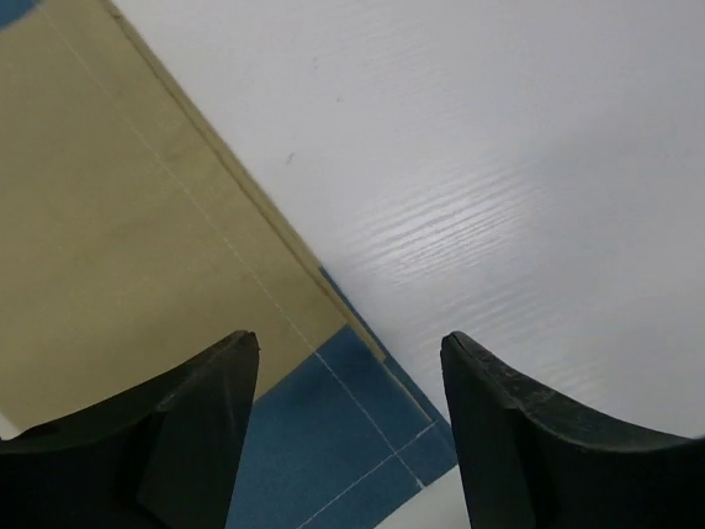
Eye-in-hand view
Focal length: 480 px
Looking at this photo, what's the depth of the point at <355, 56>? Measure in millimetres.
approximately 212 mm

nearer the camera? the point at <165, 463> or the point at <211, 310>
the point at <165, 463>

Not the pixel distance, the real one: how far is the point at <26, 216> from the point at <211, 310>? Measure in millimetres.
approximately 86 mm

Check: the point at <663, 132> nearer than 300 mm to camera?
yes

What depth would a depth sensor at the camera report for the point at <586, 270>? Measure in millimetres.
approximately 213 mm

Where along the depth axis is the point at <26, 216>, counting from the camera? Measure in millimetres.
approximately 204 mm

